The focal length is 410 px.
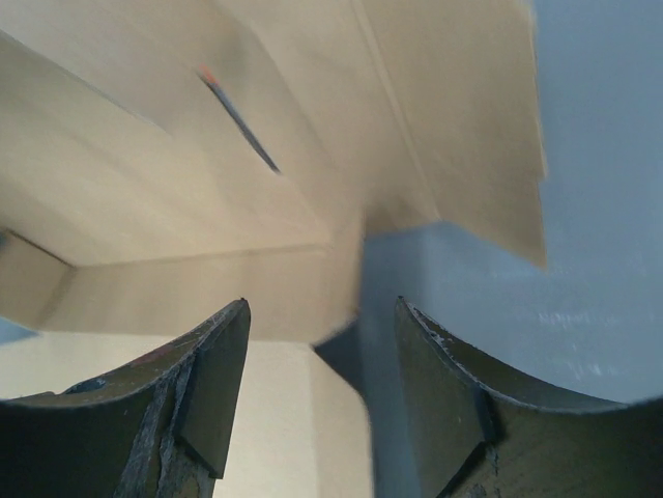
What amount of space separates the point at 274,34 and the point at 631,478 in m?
0.155

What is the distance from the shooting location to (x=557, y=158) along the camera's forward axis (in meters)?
0.247

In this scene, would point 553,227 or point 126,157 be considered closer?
point 126,157

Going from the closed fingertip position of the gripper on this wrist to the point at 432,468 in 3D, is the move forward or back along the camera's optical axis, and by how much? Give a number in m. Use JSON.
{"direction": "back", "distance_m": 0.052}

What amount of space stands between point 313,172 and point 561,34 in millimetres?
192

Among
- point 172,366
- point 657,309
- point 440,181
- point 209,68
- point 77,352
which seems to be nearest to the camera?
point 172,366

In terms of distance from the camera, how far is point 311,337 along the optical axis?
0.220 m

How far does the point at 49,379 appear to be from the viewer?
1.035 feet

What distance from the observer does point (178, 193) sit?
0.737 ft

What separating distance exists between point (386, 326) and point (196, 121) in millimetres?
167

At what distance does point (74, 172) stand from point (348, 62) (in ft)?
0.568

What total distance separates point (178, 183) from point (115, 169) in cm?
3.6

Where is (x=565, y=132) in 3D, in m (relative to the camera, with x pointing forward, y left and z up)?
(0.248, -0.144, 0.074)

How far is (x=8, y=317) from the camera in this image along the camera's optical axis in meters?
0.322

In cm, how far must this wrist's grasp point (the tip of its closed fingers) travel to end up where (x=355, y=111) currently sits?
8.3

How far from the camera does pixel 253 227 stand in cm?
24.1

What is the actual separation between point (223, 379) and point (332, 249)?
0.134 metres

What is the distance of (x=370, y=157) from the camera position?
191 mm

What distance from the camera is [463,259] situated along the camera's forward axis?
0.256 metres

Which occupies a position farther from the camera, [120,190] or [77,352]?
[77,352]

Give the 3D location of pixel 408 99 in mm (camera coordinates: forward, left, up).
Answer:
(159, -30, 60)

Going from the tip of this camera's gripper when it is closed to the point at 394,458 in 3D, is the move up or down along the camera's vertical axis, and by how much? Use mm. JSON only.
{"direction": "down", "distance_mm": 109}

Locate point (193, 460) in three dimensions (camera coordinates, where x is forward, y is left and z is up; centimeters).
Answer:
(8.7, 3.0, -4.5)

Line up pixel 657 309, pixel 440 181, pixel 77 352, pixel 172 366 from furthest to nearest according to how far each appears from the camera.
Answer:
1. pixel 77 352
2. pixel 657 309
3. pixel 440 181
4. pixel 172 366

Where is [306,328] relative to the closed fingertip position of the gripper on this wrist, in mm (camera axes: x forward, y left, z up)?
(75, 10, -21)

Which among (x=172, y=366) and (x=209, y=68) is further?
(x=209, y=68)

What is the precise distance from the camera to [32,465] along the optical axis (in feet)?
0.145
